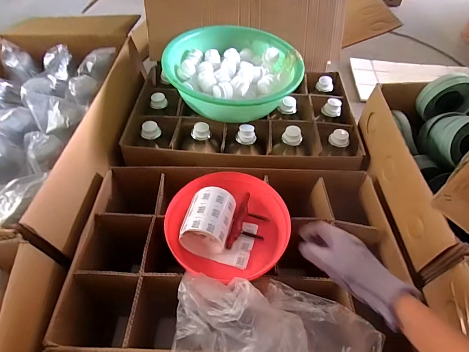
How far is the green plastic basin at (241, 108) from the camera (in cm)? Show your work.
Edges: (161, 70), (304, 70)
Actual span across the view ≈ 39.0 cm
Span in the image = 304 − 161 = 143 px
Focal length ≈ 300 px
Depth = focal length × actual span / span in the image = 300 × 39.0 / 143 = 81.8 cm
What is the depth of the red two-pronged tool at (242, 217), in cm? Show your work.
Edges: (247, 192), (230, 249)
Actual span across the view ≈ 11.6 cm
Span in the image = √((247 − 230)² + (249 − 192)²) = 59 px
Depth = focal length × actual span / span in the image = 300 × 11.6 / 59 = 59.0 cm
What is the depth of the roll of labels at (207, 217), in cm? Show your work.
Edges: (218, 187), (197, 255)
Actual span across the view ≈ 13.4 cm
Span in the image = √((218 − 197)² + (255 − 187)²) = 71 px
Depth = focal length × actual span / span in the image = 300 × 13.4 / 71 = 56.6 cm
